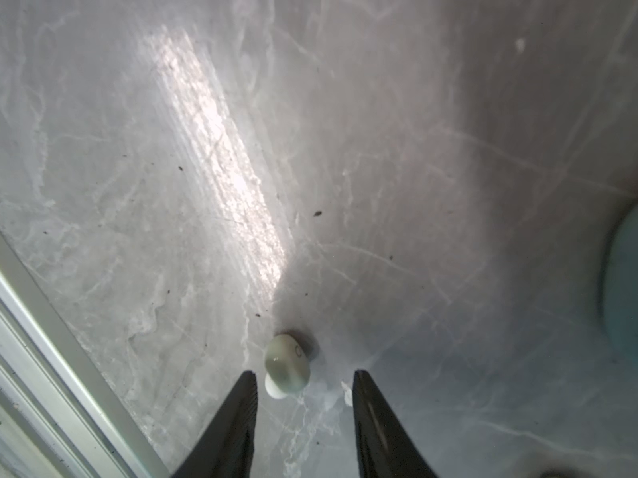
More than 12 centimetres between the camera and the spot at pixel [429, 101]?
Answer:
No
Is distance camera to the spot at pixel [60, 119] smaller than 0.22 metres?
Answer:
Yes
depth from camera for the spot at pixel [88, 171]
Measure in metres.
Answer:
Approximately 0.096 metres.
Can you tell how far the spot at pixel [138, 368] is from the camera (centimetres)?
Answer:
12.9 centimetres, roughly.
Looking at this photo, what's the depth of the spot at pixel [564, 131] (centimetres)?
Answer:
The spot at pixel [564, 131] sits about 7.7 centimetres away.
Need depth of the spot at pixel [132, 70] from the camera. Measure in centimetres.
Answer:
It's about 8.2 centimetres away.
